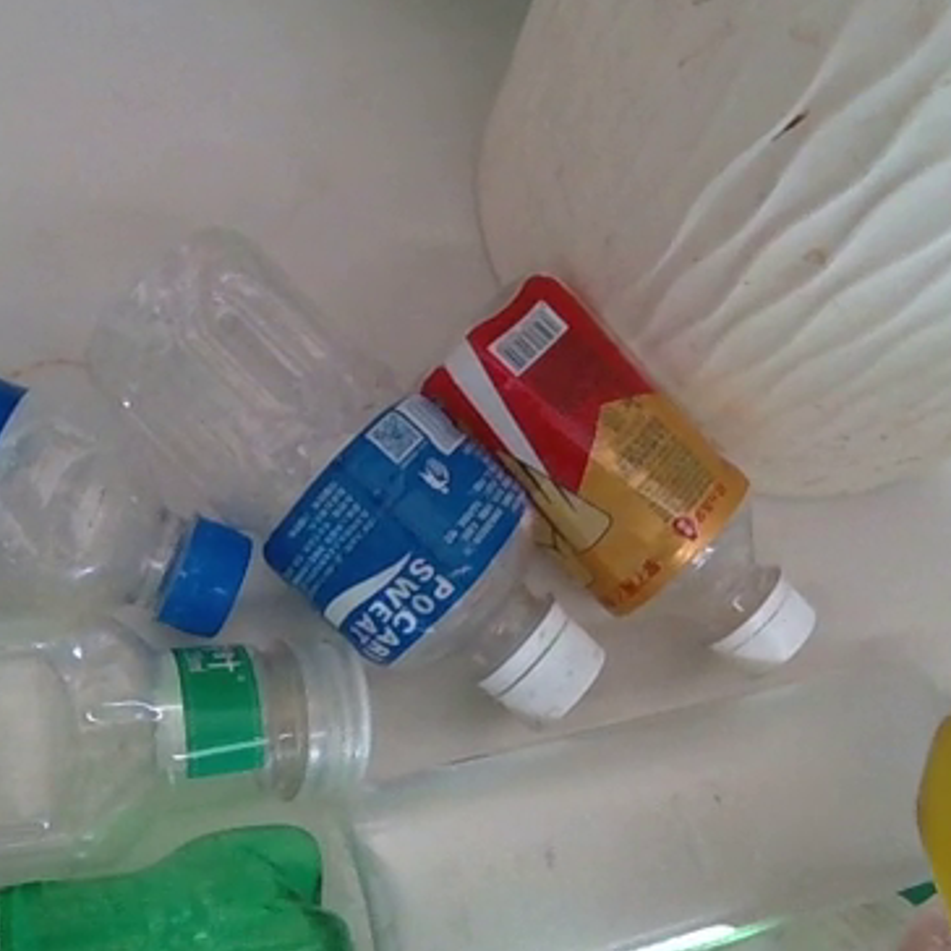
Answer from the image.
Q: If a scanner moves across this frame right to left, which of the Pocari Sweat bottle located at 377,508 or the red-and-orange-labelled bottle located at 646,510 gets scanned earlier?
A: the red-and-orange-labelled bottle
Q: A person stands across from the camera looking straight at it. To that person, is the green bottle located at 215,928 on the right or left side of the Pocari Sweat bottle located at 377,508?
A: right
Q: If this photo were rotated 180 degrees, would the green bottle located at 215,928 end up to the left or right of the red-and-orange-labelled bottle located at 646,510?
A: right
